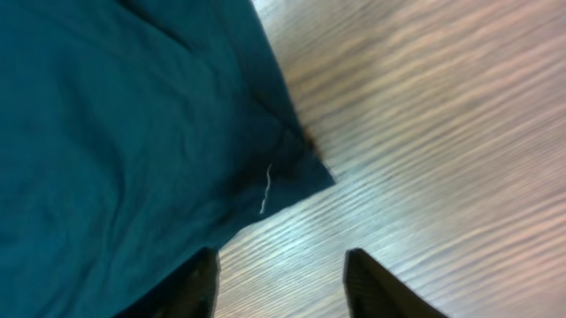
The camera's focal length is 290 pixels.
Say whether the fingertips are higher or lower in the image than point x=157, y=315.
higher
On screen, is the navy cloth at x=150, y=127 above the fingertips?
yes
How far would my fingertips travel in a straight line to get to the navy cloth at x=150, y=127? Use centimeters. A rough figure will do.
12
